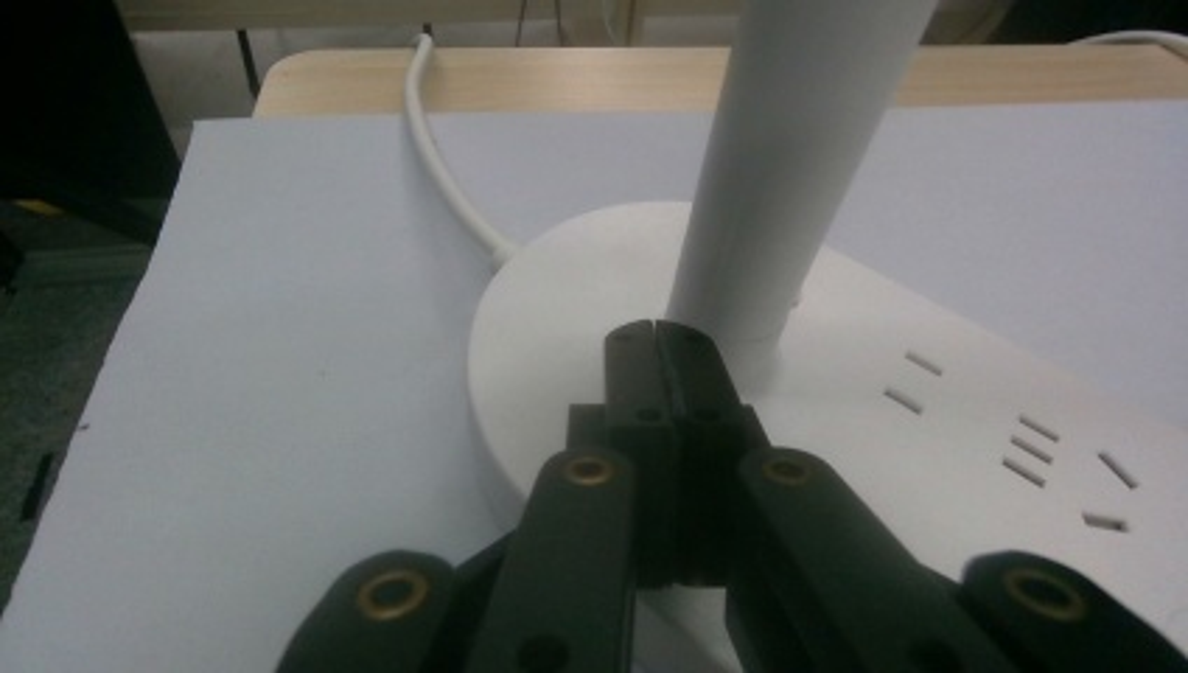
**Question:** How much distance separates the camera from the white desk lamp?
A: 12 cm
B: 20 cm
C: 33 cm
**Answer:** A: 12 cm

